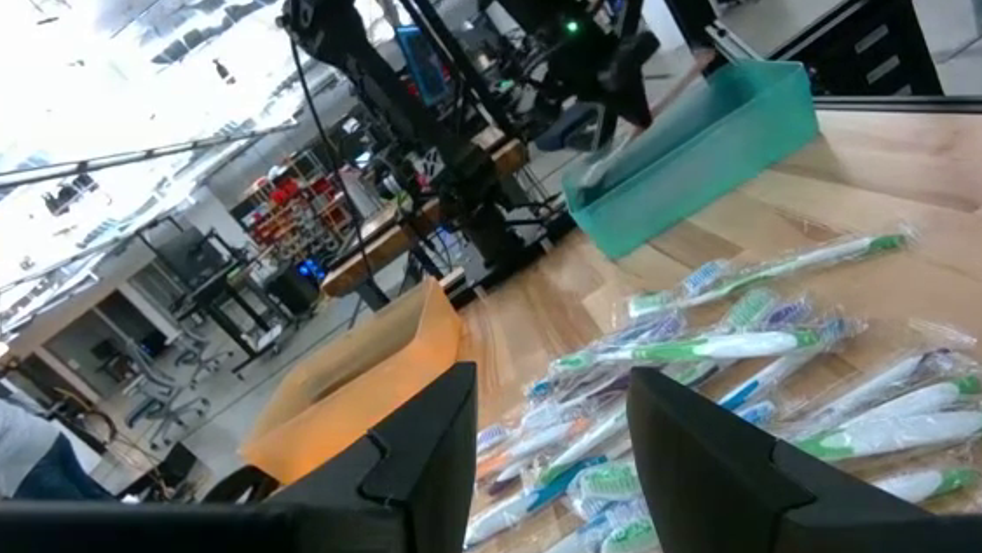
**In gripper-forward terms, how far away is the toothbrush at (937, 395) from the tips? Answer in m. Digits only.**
0.122

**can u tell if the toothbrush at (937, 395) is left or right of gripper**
right

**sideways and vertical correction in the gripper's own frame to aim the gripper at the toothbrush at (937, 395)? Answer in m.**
right: 0.178, down: 0.068

